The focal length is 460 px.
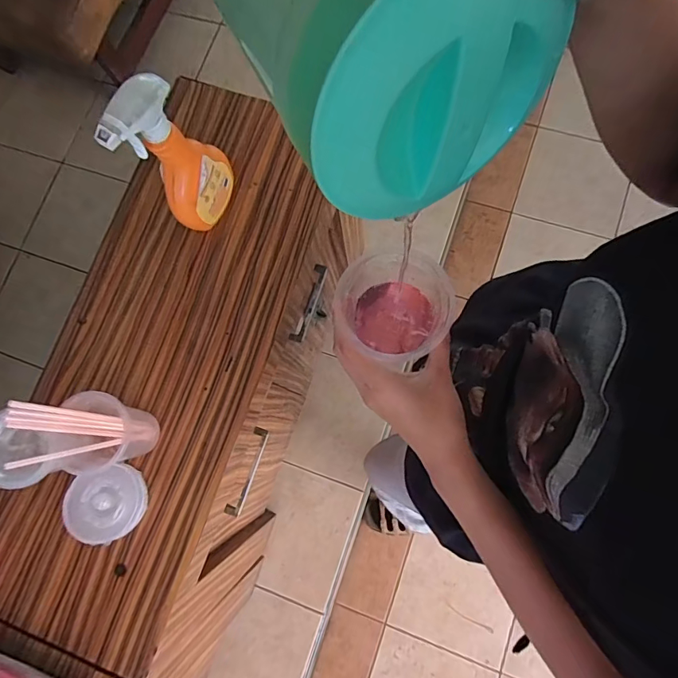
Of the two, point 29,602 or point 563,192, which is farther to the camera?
point 563,192

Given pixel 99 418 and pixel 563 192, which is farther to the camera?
pixel 563 192

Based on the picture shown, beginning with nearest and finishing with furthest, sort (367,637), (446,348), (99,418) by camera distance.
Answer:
(446,348), (99,418), (367,637)

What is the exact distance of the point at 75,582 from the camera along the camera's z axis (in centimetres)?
58.7

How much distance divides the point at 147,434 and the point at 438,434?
414 mm

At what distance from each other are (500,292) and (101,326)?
532mm

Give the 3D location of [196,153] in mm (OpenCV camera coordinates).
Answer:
(-177, -231, 569)

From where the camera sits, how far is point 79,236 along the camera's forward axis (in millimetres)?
1304

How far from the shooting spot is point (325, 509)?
1.140 metres

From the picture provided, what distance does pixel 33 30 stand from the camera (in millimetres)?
1060

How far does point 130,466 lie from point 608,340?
0.568 metres

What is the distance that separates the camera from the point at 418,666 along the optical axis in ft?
3.670

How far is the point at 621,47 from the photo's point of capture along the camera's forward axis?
23.2 centimetres

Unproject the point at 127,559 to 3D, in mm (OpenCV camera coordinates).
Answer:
(-270, 282, 586)

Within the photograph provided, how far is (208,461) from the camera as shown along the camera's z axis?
1.984 ft

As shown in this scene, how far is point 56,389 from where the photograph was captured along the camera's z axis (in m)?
0.627

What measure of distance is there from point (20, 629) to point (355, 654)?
2.741 feet

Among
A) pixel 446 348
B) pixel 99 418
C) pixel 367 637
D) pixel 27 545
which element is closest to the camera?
pixel 446 348

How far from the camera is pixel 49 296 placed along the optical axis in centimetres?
128.9

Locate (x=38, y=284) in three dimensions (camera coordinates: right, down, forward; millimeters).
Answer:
(-854, -155, 1301)

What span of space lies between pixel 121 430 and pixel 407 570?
0.892 m

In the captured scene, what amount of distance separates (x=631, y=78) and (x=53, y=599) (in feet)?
2.564
